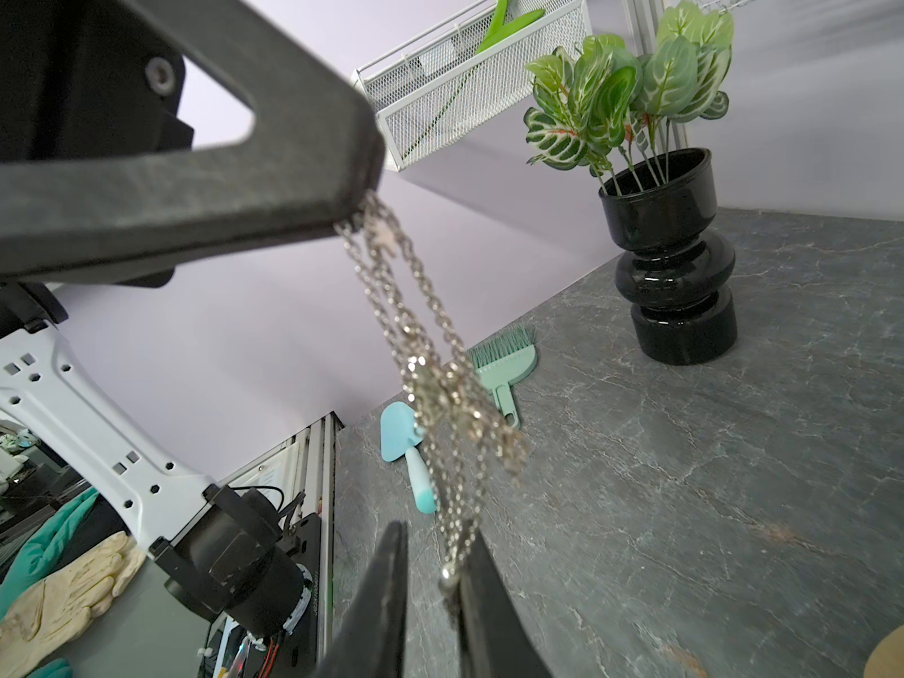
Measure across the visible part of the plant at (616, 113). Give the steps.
Physical size ≈ 17.7 cm
Edge pixels: (531, 145), (726, 72)
Size in pixels = √((726 − 531)² + (145 − 72)²) = 208 px
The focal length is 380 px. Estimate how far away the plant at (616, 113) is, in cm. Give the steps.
Depth = focal length × physical size / size in pixels = 380 × 17.7 / 208 = 32.3 cm
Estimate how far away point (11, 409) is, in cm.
27.0
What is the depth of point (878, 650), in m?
0.19
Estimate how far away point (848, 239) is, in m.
0.42
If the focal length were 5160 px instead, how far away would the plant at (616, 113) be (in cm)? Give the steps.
Depth = focal length × physical size / size in pixels = 5160 × 17.7 / 208 = 439.1 cm
